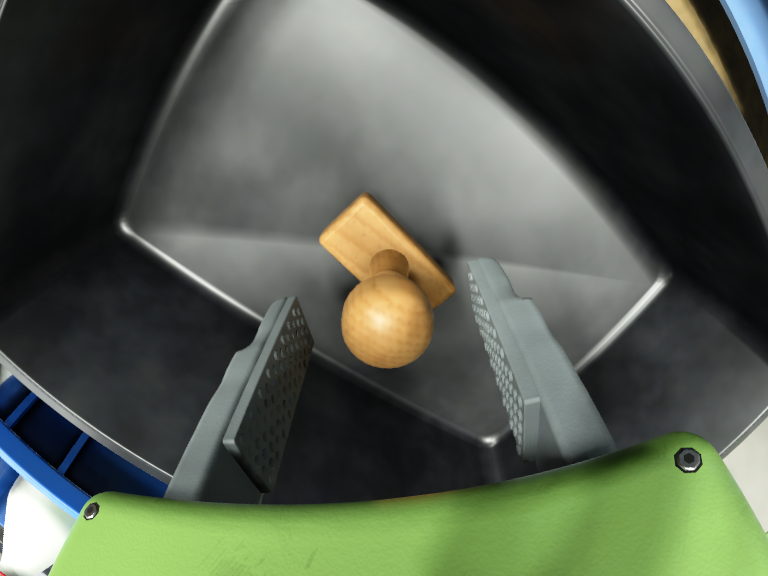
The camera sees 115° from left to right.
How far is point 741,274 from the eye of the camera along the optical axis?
0.332 feet

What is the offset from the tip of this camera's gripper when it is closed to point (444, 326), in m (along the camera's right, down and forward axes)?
(0.032, 0.018, 0.057)

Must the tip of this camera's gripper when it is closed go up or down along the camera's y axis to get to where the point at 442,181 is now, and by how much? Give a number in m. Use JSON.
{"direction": "up", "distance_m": 0.051}

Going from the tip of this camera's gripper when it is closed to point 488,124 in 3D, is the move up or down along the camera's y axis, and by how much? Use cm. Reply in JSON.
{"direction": "up", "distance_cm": 7.5}

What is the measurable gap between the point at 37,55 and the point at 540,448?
175mm

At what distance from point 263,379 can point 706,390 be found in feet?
0.64

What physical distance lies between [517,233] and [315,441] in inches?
5.56

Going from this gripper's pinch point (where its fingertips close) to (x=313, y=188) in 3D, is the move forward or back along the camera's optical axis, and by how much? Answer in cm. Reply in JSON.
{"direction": "forward", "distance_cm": 2.4}

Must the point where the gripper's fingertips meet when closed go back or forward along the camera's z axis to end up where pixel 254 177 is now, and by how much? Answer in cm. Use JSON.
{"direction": "forward", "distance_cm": 2.2}

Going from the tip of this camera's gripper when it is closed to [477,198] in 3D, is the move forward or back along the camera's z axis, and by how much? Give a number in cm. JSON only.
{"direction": "forward", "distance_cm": 2.5}

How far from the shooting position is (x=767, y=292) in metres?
0.09

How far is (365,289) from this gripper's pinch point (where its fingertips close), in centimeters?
2.6

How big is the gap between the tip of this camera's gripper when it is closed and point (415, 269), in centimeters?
2.8

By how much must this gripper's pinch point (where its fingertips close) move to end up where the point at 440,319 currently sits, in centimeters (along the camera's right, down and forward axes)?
(2.9, 1.4, 5.5)

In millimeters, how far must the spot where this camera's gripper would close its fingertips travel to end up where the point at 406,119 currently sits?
77

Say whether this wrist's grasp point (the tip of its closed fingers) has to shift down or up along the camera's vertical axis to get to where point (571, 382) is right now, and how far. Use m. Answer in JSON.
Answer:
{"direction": "down", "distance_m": 0.016}

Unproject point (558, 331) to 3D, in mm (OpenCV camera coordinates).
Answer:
(101, 25, 204)

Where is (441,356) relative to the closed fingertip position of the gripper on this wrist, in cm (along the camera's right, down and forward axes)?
(3.2, 3.6, 6.7)

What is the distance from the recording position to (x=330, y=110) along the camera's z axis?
0.15 m

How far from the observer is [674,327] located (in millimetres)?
168
